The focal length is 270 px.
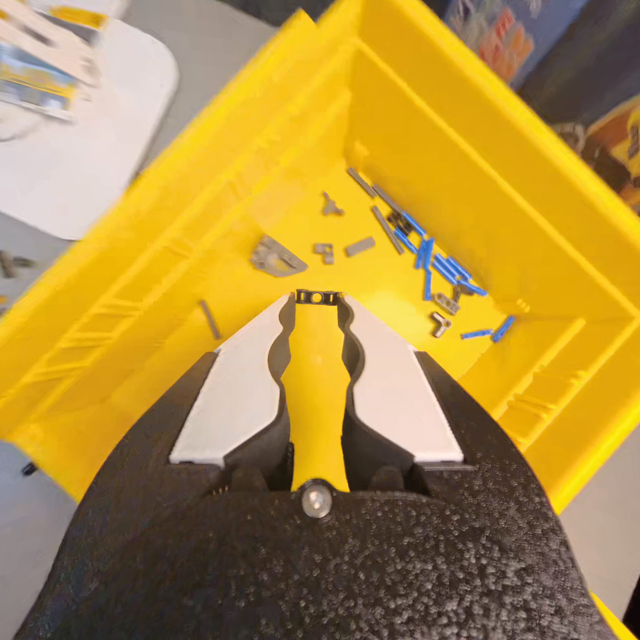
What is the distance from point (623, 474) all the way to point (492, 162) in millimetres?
263

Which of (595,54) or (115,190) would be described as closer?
(595,54)

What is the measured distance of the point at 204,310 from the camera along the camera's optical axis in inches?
8.01

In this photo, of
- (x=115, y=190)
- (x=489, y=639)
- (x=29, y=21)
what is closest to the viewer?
(x=489, y=639)

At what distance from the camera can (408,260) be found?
21.3 centimetres

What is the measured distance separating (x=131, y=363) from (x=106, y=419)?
45 mm

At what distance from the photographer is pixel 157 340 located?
0.197 meters

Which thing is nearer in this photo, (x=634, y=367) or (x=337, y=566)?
(x=337, y=566)

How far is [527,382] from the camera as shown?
0.538 feet

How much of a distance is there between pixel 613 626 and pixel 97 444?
0.279 meters

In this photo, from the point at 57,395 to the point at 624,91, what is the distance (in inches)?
12.24

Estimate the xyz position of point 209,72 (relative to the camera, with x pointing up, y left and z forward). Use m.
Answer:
(0.191, 0.086, 0.213)

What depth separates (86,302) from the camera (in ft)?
0.413

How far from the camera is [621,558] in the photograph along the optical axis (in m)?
0.213

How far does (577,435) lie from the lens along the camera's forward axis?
12.3cm

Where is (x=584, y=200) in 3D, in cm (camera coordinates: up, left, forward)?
(5.2, -11.4, 12.0)

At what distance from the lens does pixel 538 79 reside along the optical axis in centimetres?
13.5
